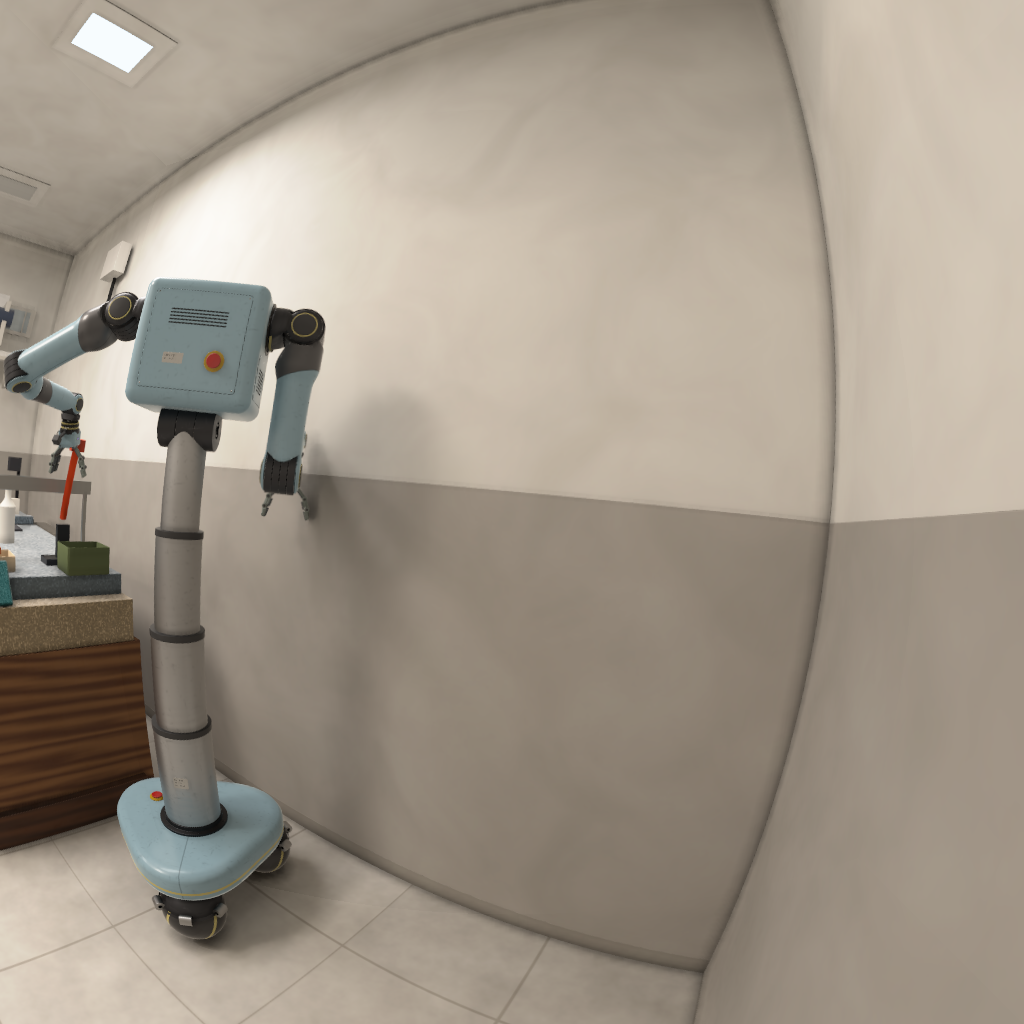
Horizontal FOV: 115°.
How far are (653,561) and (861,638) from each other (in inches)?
19.78

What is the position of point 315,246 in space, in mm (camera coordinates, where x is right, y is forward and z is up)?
(-674, 1506, 910)

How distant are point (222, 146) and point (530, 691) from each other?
2.933m

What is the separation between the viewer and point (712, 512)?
39.26 inches

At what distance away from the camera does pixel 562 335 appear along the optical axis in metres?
1.143

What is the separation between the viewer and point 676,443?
103.4 centimetres

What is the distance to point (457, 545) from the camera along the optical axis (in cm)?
123.1

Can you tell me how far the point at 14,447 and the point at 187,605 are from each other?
3.894m

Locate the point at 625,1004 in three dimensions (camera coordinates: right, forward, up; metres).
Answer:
(0.279, 0.822, -1.212)

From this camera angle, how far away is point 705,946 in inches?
36.15

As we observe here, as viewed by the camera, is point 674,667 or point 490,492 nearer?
point 674,667

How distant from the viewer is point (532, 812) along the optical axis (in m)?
1.127

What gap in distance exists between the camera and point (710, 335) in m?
1.007

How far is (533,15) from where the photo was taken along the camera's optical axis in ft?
3.973

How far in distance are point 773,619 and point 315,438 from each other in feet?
4.281

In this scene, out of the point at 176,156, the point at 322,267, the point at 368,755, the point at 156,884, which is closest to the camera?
the point at 156,884

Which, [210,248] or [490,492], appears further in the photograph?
[210,248]

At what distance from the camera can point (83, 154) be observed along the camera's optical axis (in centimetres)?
172.0

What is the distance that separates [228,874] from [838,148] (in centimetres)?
202.9

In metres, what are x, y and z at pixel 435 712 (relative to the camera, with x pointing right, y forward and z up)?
(-0.197, 1.243, -0.517)

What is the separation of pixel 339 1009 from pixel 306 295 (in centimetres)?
203.4

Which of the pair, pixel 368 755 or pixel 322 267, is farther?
pixel 322 267

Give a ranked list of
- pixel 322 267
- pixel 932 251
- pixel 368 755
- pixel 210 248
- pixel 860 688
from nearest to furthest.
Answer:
pixel 932 251, pixel 860 688, pixel 368 755, pixel 322 267, pixel 210 248
